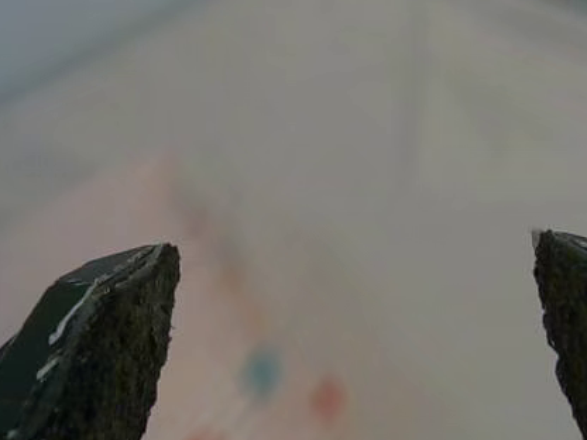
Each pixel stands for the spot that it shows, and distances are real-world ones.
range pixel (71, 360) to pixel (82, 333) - 4 mm
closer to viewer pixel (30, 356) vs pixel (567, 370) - pixel (30, 356)
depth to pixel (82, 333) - 70 mm
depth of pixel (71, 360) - 66 mm
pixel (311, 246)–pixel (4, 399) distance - 479 mm
